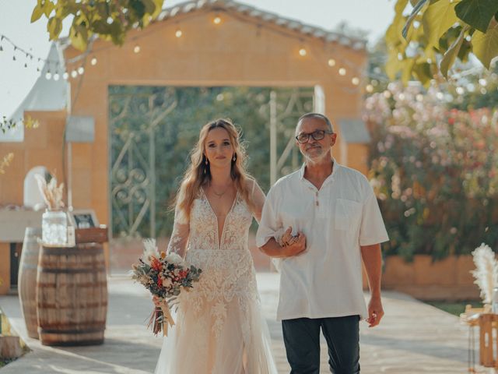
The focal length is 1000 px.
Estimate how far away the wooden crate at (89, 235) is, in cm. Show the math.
Endpoints: (75, 235), (108, 235)
Real span ≈ 28.7 cm
Span in pixels = 108 - 75 = 33 px
Distance from the camera = focal length × real span / span in pixels = 1000 × 28.7 / 33 = 869.7 cm
